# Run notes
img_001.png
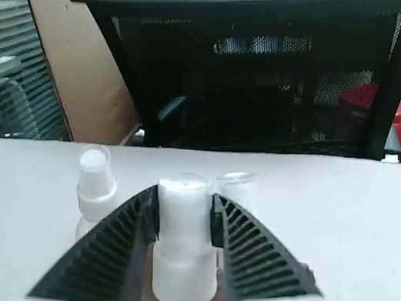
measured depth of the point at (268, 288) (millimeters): 86
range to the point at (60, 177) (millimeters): 486
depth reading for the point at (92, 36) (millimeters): 1052
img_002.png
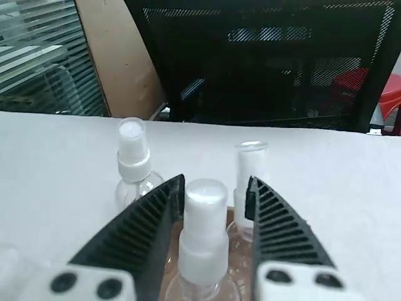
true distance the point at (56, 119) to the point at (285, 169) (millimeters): 477
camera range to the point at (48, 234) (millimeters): 340
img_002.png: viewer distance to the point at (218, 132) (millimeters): 479
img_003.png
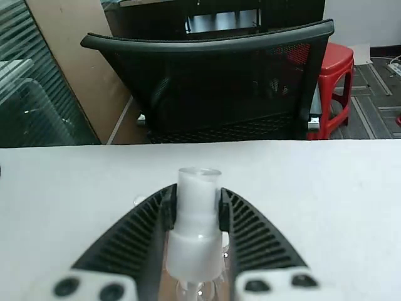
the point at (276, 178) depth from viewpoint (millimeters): 480
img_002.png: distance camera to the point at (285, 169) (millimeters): 382
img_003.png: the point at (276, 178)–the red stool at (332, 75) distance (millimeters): 893
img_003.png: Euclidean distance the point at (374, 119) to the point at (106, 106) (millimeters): 1359
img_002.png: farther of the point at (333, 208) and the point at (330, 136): point at (330, 136)
